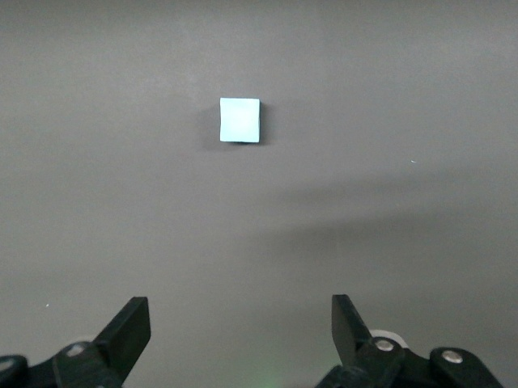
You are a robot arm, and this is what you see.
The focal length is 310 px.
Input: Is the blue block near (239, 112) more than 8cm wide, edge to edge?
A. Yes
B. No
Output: B
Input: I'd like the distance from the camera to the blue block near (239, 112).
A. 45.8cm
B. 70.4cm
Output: A
